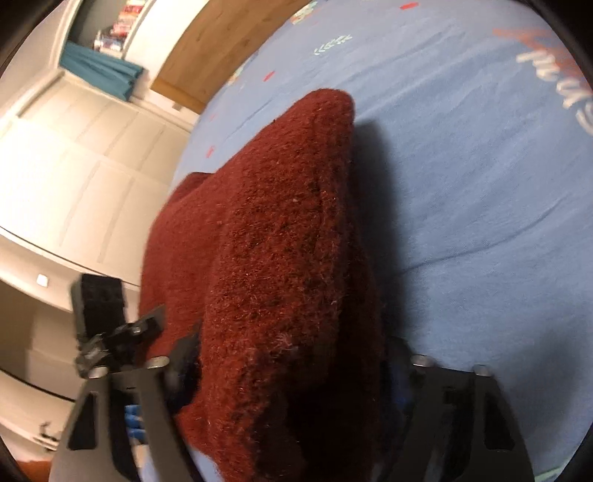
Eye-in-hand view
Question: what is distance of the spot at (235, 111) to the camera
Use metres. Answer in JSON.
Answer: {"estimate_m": 0.52}

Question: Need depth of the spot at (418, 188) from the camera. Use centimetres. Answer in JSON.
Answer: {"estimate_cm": 11}

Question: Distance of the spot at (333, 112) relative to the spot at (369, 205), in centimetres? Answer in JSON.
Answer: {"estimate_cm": 6}

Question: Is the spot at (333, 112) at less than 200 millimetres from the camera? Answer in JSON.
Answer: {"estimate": true}

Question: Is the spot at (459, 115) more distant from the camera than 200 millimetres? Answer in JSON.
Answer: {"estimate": false}

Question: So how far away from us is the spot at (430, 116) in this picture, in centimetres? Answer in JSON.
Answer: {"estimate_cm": 11}

